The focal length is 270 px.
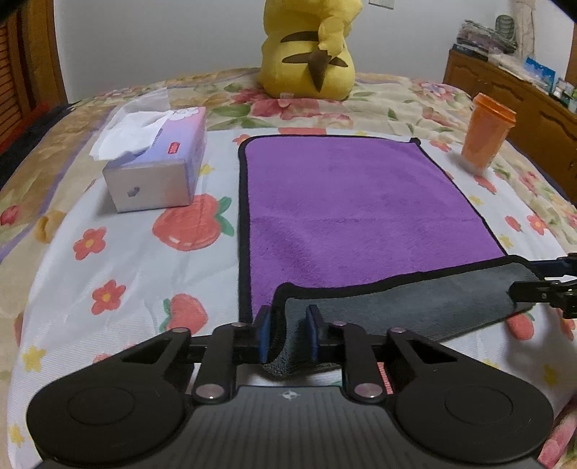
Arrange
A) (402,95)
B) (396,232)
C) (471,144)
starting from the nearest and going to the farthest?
1. (396,232)
2. (471,144)
3. (402,95)

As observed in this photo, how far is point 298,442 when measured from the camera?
43 millimetres

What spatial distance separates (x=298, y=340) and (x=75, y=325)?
0.18 metres

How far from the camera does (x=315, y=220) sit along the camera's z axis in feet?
0.81

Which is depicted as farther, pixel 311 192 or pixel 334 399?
pixel 311 192

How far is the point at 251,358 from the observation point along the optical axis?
0.306 feet

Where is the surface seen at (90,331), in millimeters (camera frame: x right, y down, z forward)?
(-154, 62, 155)

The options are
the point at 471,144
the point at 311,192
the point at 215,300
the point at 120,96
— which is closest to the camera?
the point at 215,300

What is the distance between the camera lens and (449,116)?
0.65 m

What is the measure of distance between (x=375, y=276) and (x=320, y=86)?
494mm

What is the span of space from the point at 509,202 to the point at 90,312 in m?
0.56

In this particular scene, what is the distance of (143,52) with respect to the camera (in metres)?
1.04

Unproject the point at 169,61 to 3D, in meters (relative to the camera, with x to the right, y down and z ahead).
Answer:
(-0.700, -1.077, 1.128)

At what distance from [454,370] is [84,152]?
1.823 feet

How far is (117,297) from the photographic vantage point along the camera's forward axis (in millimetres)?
179

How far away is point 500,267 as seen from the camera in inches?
8.38

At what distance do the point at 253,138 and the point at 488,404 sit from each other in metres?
0.38

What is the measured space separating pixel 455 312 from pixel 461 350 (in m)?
0.03

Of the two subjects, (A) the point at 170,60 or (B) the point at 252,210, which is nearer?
(B) the point at 252,210

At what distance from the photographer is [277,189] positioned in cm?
27.6

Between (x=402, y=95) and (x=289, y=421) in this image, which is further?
(x=402, y=95)

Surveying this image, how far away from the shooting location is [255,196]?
265mm

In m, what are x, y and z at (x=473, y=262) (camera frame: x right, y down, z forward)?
(0.186, 0.012, 0.229)
